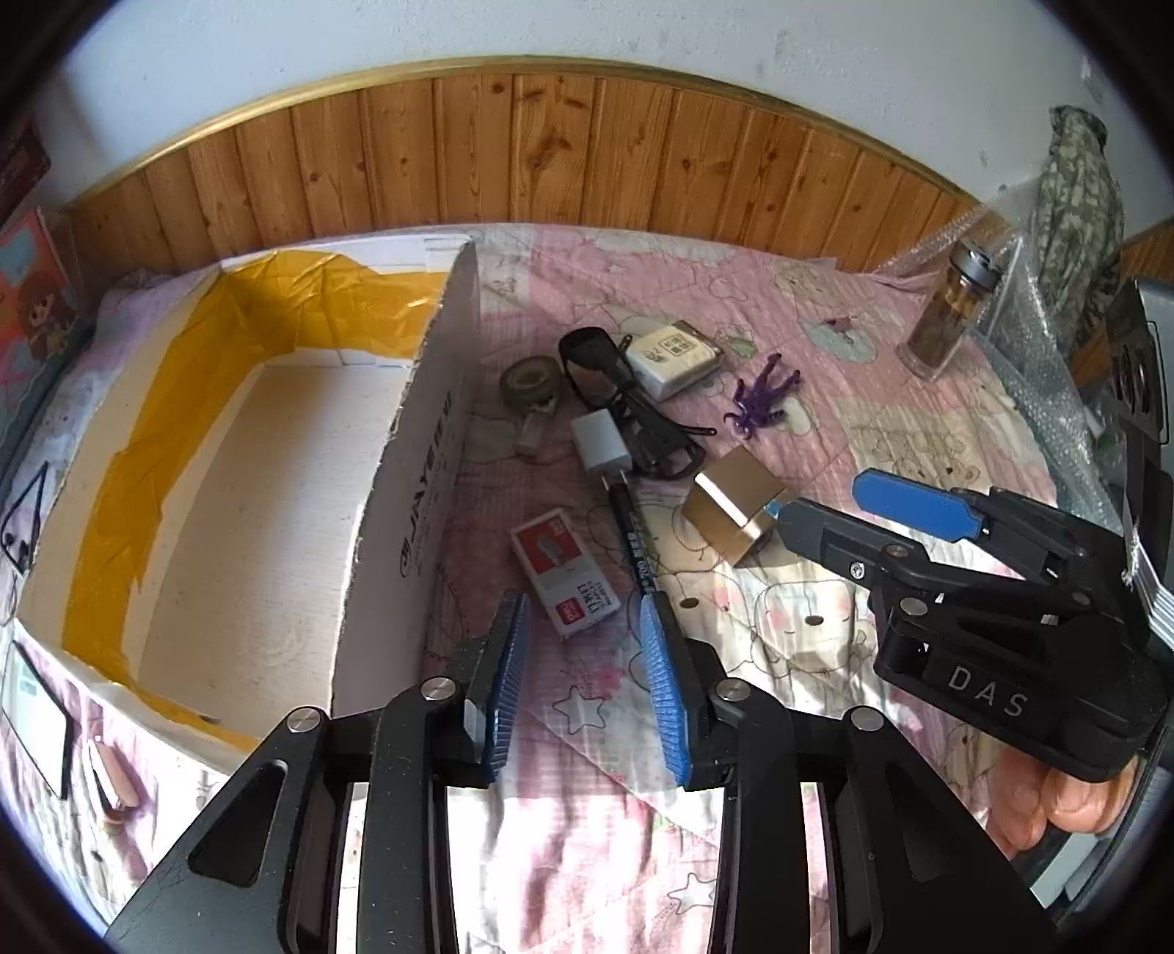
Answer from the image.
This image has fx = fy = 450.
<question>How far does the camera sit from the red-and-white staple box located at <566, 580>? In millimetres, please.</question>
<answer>245 mm.</answer>
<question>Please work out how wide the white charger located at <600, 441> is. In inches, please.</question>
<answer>1.2 in.</answer>
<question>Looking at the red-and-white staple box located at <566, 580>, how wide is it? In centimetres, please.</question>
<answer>3.8 cm.</answer>
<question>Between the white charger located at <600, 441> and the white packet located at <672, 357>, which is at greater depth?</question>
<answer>The white packet.</answer>
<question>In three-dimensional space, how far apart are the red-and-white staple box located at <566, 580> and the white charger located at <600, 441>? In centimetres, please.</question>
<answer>9.5 cm.</answer>
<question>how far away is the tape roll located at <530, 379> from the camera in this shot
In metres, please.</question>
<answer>0.320 m.</answer>
